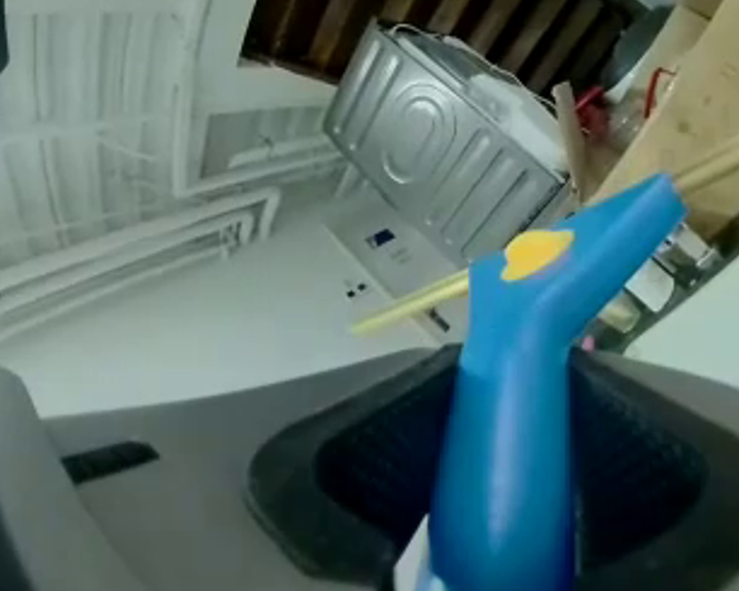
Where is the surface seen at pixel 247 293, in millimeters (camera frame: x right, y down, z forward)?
(-796, 4, 2548)

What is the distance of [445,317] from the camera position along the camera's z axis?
9.698 feet

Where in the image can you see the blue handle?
[503,531]

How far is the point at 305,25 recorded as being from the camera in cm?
157.7

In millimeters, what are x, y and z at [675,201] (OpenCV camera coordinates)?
(97, -25, 87)

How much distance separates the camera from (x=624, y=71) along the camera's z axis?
36.69 inches

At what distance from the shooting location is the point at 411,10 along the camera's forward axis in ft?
4.87

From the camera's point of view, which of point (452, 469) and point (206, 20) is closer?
point (452, 469)

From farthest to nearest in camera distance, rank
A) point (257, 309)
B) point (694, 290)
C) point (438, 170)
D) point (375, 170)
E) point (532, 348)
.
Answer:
point (257, 309), point (375, 170), point (438, 170), point (694, 290), point (532, 348)

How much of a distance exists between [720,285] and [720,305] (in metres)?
0.04

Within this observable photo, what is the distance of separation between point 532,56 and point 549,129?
1.43 m

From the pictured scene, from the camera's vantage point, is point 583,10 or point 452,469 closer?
point 452,469

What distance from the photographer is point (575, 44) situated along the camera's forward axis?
1663 millimetres

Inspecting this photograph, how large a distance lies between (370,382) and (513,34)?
2358 millimetres

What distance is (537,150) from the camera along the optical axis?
863mm

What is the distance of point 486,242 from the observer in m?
1.08

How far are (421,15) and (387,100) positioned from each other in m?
0.98

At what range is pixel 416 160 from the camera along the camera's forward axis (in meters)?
1.11
